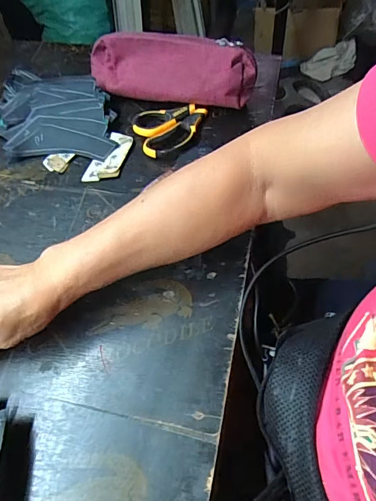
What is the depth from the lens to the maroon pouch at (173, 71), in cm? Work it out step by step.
Edges: (90, 62), (257, 76)
True size across the line of sight ~ 23.0 cm
Size in the image = sqrt((257 - 90)**2 + (76 - 62)**2) = 168 px
Focal length ~ 400 px
Depth = focal length * true size / size in the image = 400 * 23.0 / 168 = 54.8 cm
